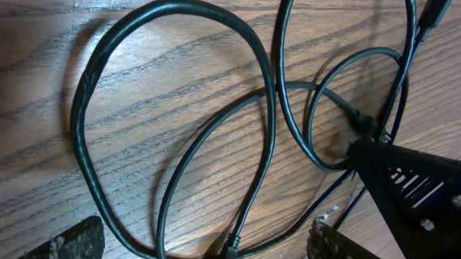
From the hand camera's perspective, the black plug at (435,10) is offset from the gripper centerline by 0.074 m up.
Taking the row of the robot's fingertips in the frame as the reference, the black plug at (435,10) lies above it.
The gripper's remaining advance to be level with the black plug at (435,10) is 0.145 m.
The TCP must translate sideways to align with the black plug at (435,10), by 0.169 m to the right.
